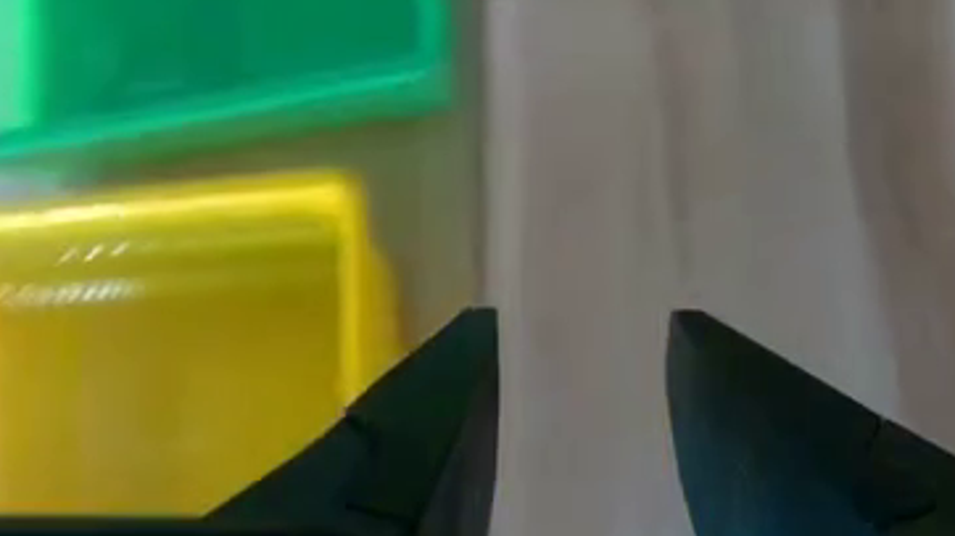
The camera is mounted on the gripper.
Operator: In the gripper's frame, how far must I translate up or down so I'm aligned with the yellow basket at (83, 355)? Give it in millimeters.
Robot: The gripper should go 62 mm down.
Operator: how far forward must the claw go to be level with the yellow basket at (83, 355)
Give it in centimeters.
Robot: Estimated 10.7 cm.
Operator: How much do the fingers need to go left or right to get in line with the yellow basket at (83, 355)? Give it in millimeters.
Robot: It's 130 mm left.
